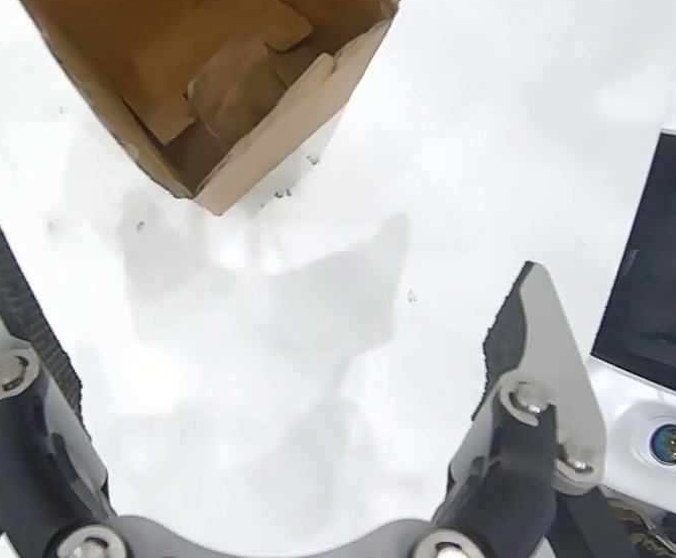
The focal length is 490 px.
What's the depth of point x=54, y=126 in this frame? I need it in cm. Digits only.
19.8
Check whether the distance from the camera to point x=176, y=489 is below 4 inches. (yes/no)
no
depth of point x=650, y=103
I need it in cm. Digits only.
24.0
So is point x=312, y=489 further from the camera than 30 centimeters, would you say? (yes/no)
no
